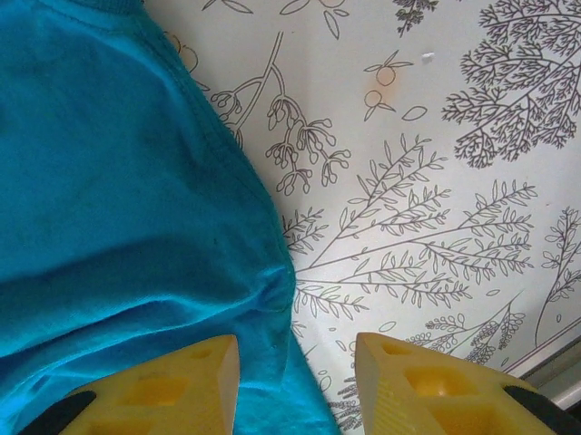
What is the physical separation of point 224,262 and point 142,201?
39 mm

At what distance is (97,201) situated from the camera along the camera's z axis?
0.134m

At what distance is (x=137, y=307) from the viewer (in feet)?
0.444

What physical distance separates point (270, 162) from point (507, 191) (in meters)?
0.094

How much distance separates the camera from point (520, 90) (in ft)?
0.427

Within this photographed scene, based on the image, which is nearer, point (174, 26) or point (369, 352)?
point (369, 352)

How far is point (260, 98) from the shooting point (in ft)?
0.427

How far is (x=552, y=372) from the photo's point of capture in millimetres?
162

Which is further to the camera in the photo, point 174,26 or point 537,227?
point 537,227

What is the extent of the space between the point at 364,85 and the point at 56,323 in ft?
0.475

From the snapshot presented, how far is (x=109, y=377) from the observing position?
0.227 feet

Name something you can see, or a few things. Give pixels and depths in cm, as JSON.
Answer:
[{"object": "shirt", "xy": [119, 200], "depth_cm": 13.4}]

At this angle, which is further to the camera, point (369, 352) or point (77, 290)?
point (77, 290)

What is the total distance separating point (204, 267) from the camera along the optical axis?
13.6cm

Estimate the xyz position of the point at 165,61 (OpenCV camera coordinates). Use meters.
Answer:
(-0.044, -0.055, 0.123)

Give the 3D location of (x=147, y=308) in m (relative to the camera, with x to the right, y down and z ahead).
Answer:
(-0.056, 0.035, 0.136)

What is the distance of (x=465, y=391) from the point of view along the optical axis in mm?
65

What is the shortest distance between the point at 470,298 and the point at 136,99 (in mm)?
156
